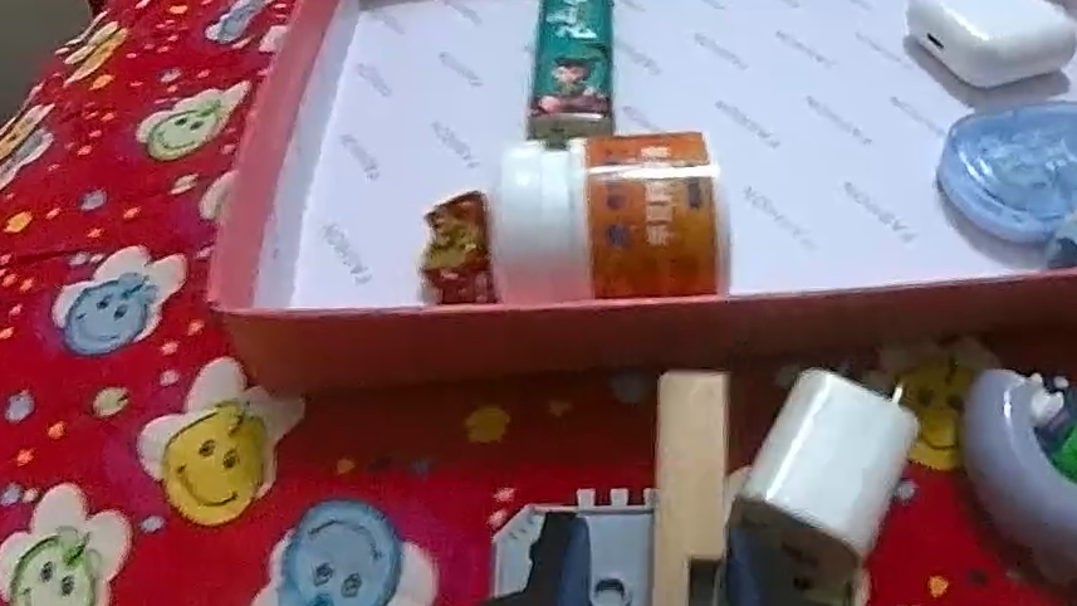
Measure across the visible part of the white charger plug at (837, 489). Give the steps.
Real size ≈ 2.5 cm
Edges: (758, 453), (887, 512)
Size in the image = √((887 - 758)² + (512 - 453)²) = 142 px
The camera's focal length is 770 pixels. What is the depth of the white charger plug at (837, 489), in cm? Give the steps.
Depth = focal length × real size / size in the image = 770 × 2.5 / 142 = 13.6 cm
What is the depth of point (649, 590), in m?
0.12
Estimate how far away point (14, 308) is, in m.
0.17
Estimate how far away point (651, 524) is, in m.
0.13
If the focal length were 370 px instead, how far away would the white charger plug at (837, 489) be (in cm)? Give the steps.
Depth = focal length × real size / size in the image = 370 × 2.5 / 142 = 6.5 cm
